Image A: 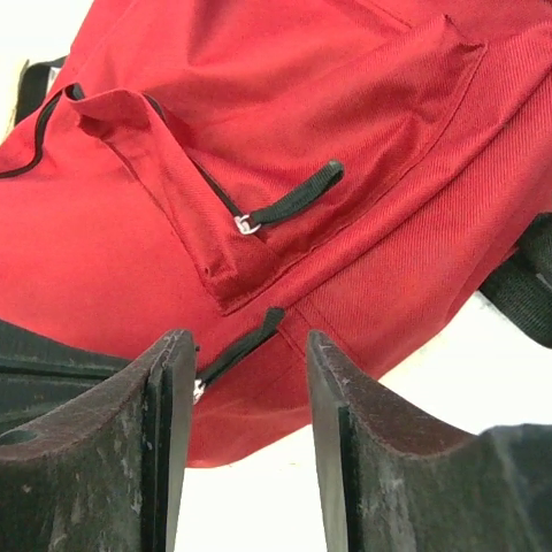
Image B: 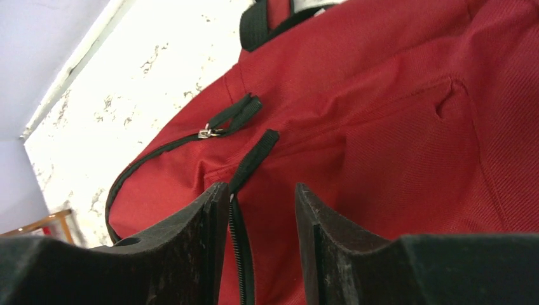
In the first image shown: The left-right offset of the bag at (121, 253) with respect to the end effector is 8.1 cm left.
